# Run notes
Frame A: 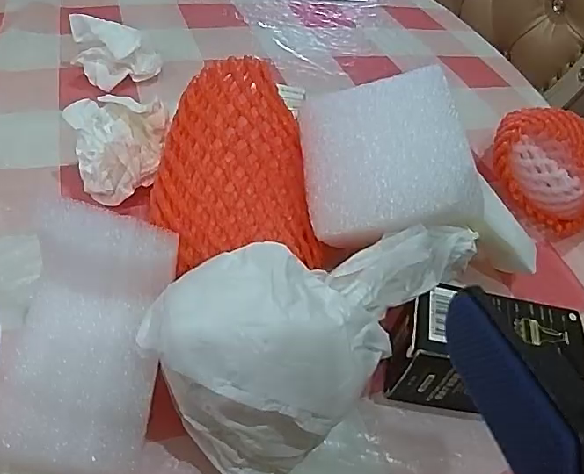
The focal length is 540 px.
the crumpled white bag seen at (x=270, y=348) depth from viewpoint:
0.167 m
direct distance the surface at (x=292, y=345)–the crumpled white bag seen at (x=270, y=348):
0.007 m
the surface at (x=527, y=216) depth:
0.322 m
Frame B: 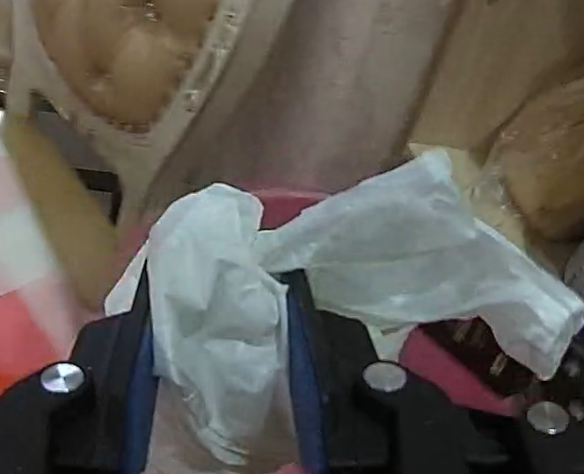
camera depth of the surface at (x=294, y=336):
0.104 m
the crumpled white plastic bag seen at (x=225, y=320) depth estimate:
0.114 m
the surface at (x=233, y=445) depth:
0.111 m
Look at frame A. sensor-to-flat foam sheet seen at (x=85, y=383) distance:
0.173 m
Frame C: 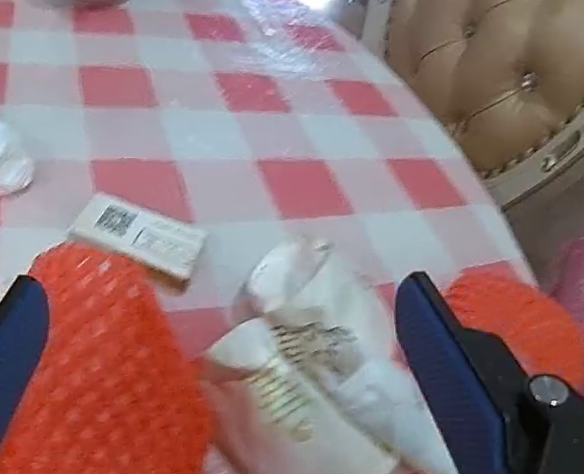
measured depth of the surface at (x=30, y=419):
0.150 m
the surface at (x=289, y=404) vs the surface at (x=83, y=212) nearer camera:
The surface at (x=289, y=404)
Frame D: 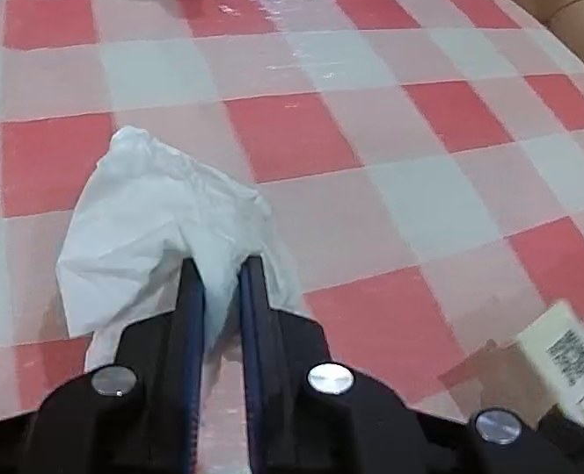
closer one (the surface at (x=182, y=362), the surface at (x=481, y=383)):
The surface at (x=182, y=362)
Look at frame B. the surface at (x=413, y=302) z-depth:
0.124 m
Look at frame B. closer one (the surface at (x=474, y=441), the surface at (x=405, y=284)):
The surface at (x=474, y=441)
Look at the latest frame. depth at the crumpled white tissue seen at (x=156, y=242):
0.107 m
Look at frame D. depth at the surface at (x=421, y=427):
0.078 m
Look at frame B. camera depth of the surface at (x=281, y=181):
0.576 m
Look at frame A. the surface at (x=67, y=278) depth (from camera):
0.185 m
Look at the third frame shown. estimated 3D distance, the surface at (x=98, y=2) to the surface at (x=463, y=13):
0.501 m
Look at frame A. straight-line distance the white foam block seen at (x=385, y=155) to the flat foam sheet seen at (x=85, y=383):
0.141 m
